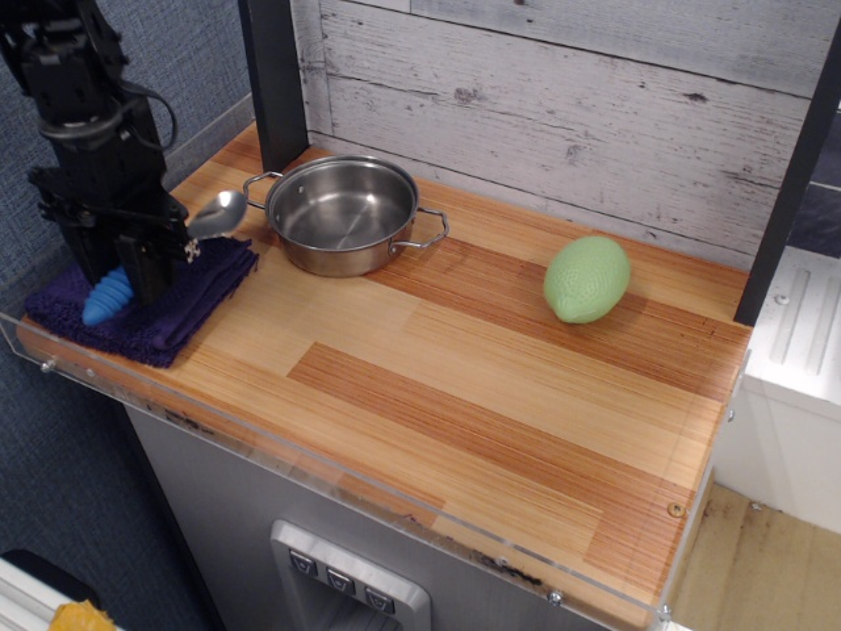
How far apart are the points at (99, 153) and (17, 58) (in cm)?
5.3
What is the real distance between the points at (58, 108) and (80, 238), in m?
0.08
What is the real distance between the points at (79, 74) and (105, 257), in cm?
12.1
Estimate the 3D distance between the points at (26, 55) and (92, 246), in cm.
11.5
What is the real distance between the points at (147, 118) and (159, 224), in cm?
5.4
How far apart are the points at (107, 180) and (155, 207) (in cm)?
2.6
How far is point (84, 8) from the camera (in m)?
0.34
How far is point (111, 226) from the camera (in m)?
0.43
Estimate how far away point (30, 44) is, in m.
0.37
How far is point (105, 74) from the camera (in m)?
0.37
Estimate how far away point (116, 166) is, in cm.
40.2
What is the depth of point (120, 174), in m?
0.41
